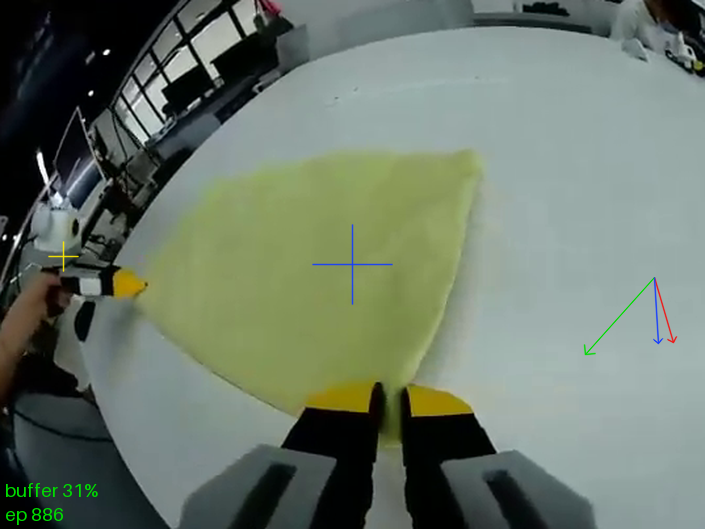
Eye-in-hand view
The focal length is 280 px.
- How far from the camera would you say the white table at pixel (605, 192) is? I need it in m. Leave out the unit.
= 0.130
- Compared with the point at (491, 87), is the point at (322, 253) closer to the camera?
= Yes.
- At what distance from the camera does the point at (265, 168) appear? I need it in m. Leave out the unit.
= 0.329
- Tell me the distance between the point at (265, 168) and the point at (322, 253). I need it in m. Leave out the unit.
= 0.207
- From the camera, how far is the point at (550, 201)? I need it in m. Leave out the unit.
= 0.147
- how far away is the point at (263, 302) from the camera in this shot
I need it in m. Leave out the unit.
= 0.180
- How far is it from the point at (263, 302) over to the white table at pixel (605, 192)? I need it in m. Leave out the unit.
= 0.257
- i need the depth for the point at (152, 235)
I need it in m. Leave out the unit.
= 0.399
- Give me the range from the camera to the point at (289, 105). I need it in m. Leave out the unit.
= 0.495
